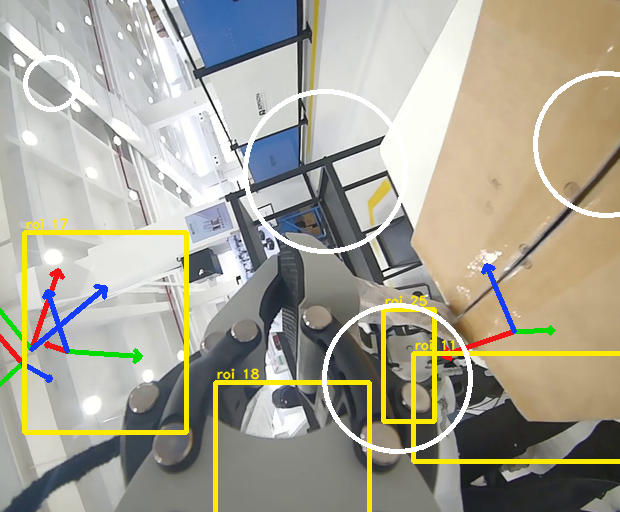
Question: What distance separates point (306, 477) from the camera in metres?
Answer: 0.05 m

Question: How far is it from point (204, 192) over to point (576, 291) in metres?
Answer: 6.35 m

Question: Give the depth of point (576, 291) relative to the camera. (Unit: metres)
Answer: 0.18 m

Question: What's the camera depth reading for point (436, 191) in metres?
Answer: 0.29 m

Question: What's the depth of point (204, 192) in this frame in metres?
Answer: 5.88 m

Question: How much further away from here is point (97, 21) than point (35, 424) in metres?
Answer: 1.97 m

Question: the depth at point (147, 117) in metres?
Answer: 4.94 m

